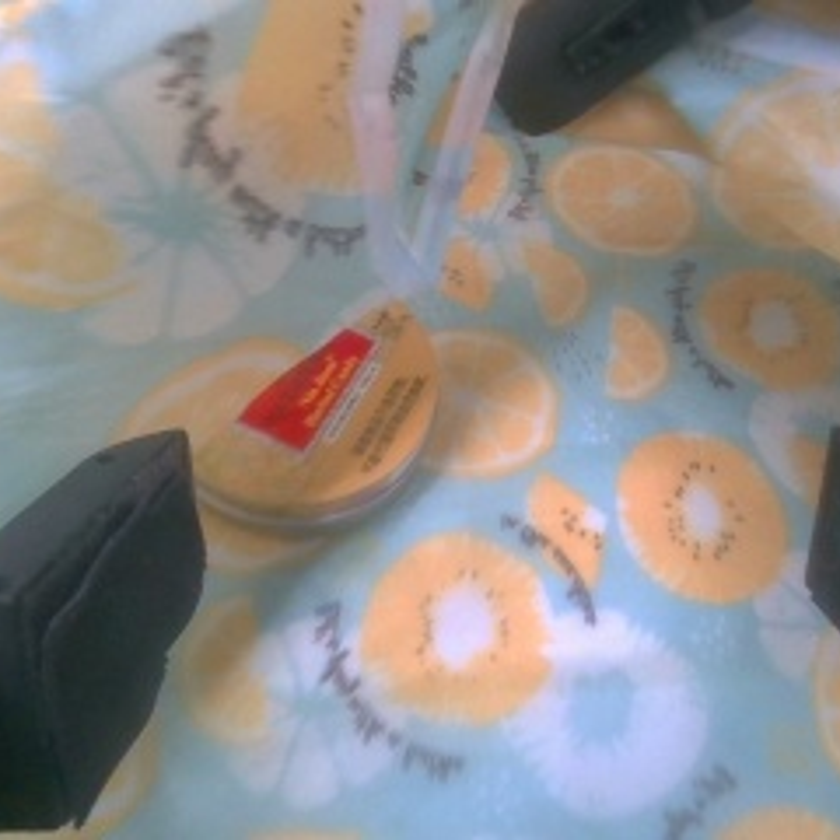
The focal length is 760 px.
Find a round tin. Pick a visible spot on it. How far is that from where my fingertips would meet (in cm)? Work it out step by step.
Where the fingertips would meet: pixel (499, 463), depth ≈ 11.2 cm
Round tin: pixel (323, 428), depth ≈ 18.1 cm
Forward = object depth - fingertip depth = 18.1 - 11.2 = 6.9 cm
Right of the fingertips ≈ -3.5 cm
Down from the fingertips ≈ -0.4 cm
Straight-line distance = sqrt(forward^2 + right^2 + down^2) = sqrt(6.9^2 + (-3.5)^2 + (-0.4)^2) = 7.7 cm
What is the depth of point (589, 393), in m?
0.22
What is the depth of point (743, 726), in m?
0.17
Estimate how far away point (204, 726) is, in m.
0.17
